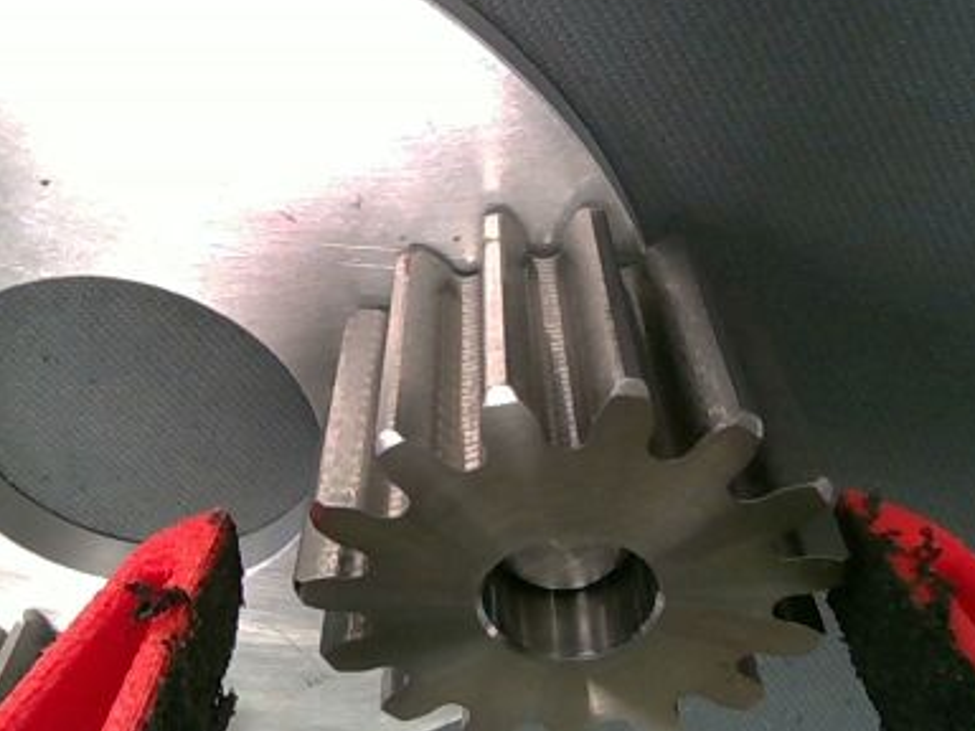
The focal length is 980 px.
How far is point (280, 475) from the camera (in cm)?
13.5
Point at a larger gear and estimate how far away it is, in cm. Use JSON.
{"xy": [534, 539], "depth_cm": 8.1}
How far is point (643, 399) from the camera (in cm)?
7.3
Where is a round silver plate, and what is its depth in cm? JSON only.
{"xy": [151, 74], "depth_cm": 9.8}
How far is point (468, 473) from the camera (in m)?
0.077
